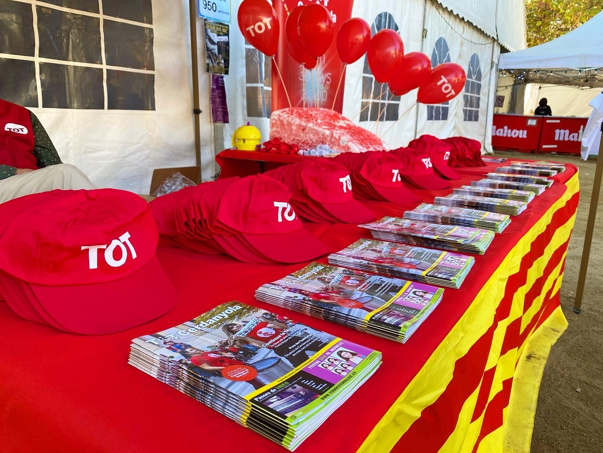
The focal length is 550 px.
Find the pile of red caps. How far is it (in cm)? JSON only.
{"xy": [237, 220], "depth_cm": 87.2}
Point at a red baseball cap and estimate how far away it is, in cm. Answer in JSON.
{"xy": [267, 220], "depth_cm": 88.5}
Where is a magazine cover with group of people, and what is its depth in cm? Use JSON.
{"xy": [355, 299], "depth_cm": 71.5}
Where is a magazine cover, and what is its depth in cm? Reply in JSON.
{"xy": [264, 366], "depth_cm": 57.3}
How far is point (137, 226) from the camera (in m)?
0.708
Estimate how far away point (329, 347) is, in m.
0.606
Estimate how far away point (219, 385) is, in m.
0.545
